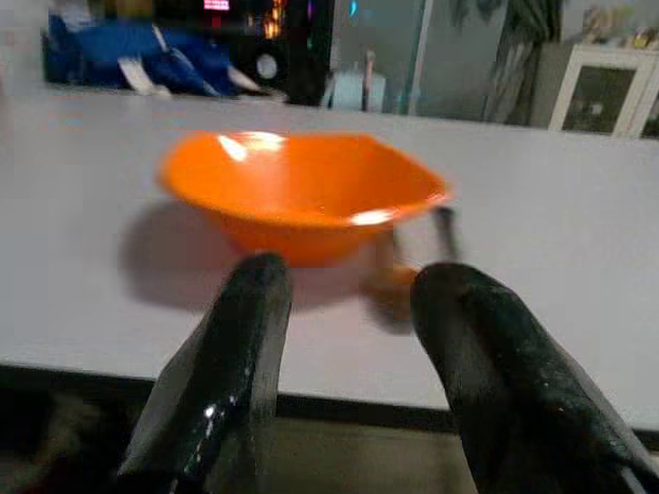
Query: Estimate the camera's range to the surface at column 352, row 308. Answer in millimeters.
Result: 256 mm
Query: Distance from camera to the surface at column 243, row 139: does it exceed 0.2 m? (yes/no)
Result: yes
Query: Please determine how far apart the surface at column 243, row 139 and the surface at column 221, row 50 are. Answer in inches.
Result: 24.0 in
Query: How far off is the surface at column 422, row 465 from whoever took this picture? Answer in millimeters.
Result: 842 mm
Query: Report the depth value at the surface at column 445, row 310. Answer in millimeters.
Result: 83 mm
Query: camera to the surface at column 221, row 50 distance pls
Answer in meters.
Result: 0.859 m
